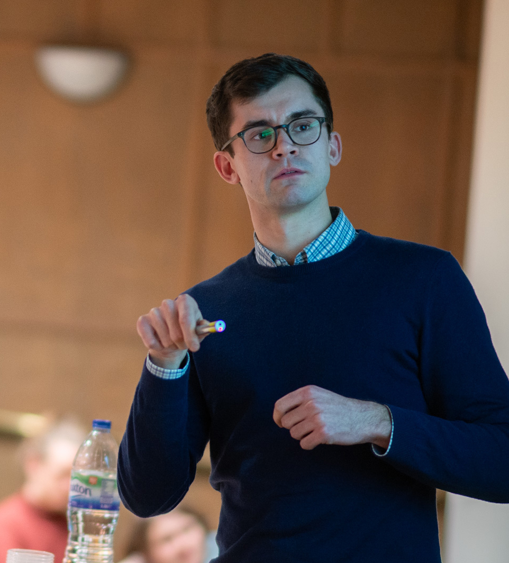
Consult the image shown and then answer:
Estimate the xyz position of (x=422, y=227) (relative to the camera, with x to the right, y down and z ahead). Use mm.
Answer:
(745, -240, 10897)

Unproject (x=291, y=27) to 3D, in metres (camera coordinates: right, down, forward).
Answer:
(0.17, -1.16, 11.19)

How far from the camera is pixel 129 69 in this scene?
1149 cm

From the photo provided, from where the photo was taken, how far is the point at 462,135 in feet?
35.7

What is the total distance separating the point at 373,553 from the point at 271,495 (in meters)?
0.18

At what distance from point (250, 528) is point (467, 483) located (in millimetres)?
340

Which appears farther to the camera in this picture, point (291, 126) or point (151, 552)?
point (151, 552)

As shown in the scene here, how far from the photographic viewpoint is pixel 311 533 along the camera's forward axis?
10.9 feet

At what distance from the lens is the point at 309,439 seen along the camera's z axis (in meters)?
3.10

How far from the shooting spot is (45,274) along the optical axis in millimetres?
11656

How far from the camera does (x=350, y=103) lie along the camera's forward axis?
11017 millimetres

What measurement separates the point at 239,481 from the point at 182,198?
792 centimetres

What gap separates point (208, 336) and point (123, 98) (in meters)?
7.96

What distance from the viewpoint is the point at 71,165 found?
38.1ft

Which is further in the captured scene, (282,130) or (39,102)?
(39,102)

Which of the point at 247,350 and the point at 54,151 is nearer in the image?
the point at 247,350

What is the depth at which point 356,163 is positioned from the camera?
11.0 meters

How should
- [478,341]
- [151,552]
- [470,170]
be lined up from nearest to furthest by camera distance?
[478,341] < [151,552] < [470,170]

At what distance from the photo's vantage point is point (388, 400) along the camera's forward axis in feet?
11.2

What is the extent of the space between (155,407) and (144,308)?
789cm

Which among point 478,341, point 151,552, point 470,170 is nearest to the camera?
point 478,341

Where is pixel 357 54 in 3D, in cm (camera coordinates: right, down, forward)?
(46, -102, 1104)

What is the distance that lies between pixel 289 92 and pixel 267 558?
736 mm
